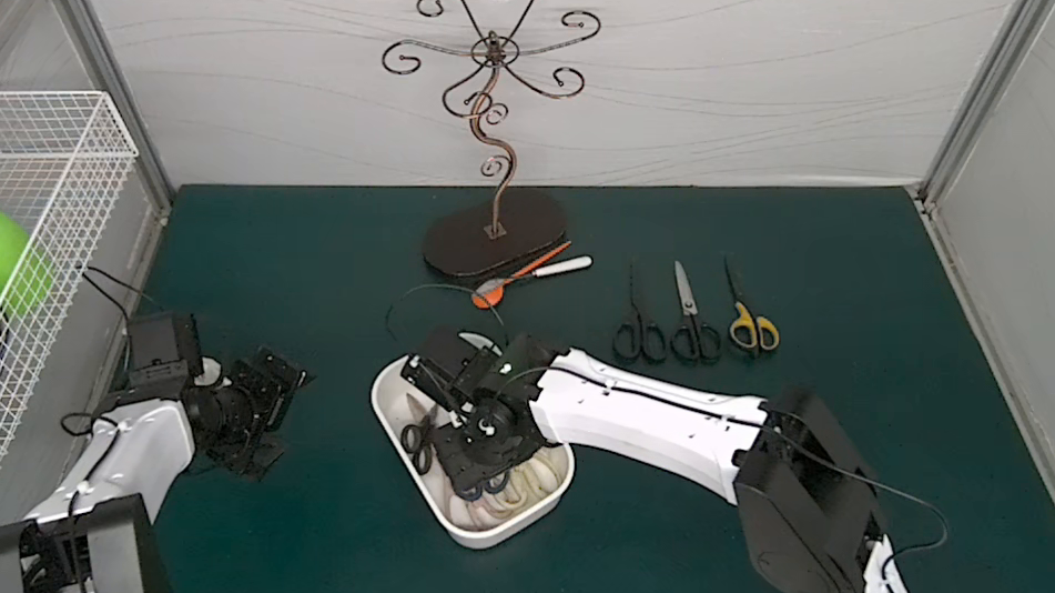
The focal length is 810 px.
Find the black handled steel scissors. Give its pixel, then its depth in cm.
(698, 340), 105.8 cm
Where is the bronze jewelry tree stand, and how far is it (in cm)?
(501, 232), 116.9 cm
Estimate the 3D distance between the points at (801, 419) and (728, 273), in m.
0.614
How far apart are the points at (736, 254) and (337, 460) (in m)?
0.627
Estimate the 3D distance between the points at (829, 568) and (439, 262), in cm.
71.1
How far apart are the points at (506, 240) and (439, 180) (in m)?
0.174
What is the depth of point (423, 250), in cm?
115.5
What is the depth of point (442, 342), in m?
0.730
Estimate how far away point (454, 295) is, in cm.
111.8
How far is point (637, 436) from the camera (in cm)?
58.8
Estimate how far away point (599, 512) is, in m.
0.912
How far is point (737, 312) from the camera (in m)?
1.100
